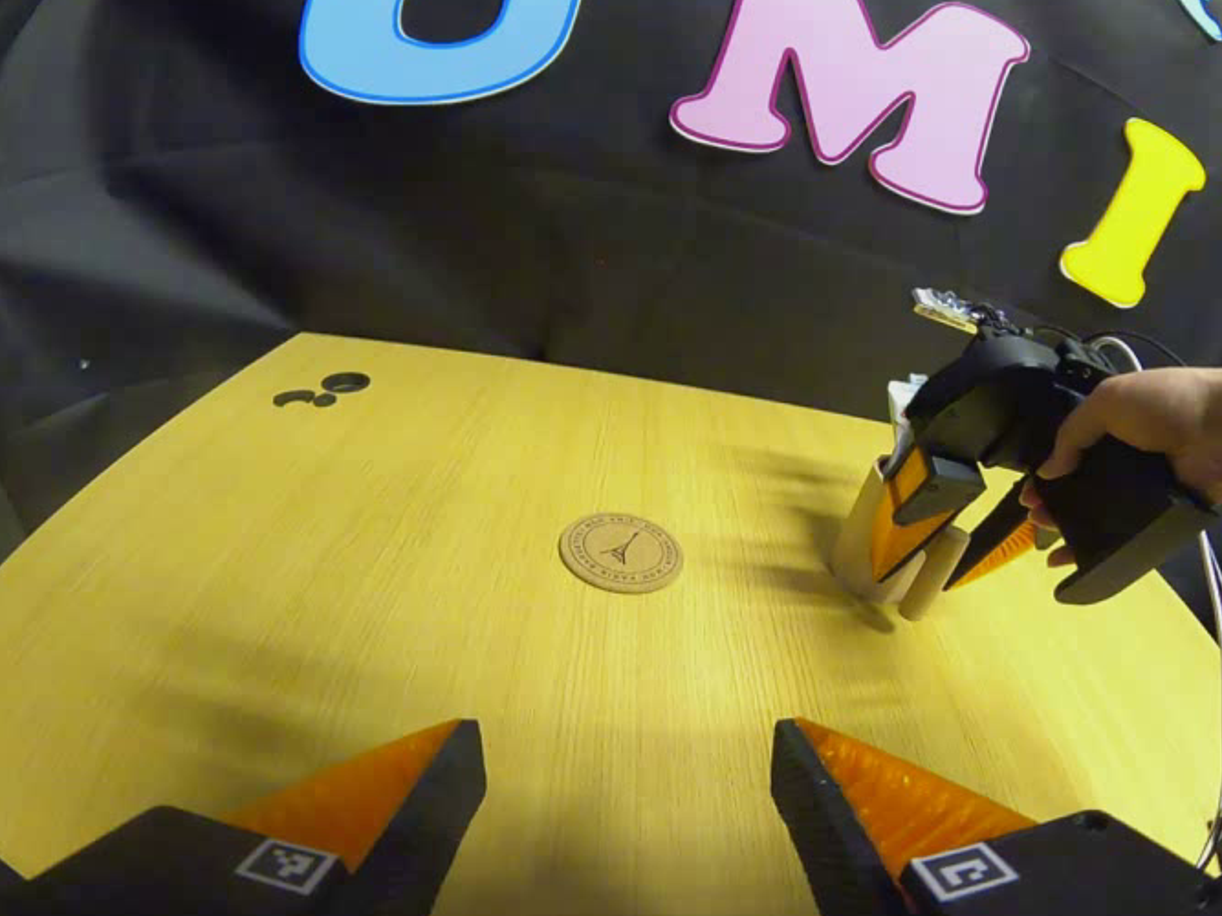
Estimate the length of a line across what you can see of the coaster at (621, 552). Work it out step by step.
Physical size ≈ 9.3 cm
Opposite edges: (557, 545), (683, 561)
Size in pixels = √((683 − 557)² + (561 − 545)²) = 127 px
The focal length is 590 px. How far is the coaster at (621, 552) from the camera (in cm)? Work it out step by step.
Distance = focal length × physical size ÷ size in pixels = 590 × 9.3 ÷ 127 = 43.2 cm
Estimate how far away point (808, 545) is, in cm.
47.0
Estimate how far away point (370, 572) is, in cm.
36.0
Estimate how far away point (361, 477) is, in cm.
45.3
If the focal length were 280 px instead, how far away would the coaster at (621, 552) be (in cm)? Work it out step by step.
Distance = focal length × physical size ÷ size in pixels = 280 × 9.3 ÷ 127 = 20.5 cm
